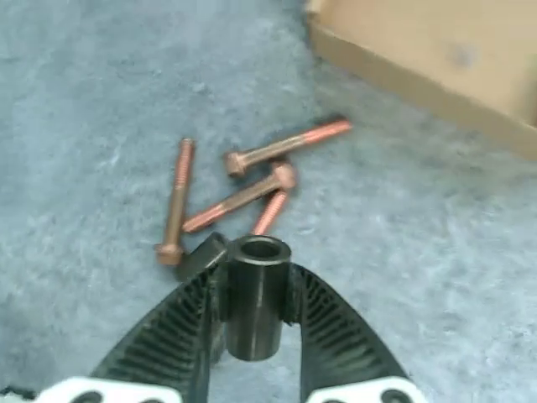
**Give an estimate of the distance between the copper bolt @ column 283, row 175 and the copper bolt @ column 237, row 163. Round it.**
Just about 3 cm.

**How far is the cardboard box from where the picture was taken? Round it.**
The depth is 20 cm.

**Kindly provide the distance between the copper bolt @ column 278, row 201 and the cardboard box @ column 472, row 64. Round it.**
I get 13 cm.

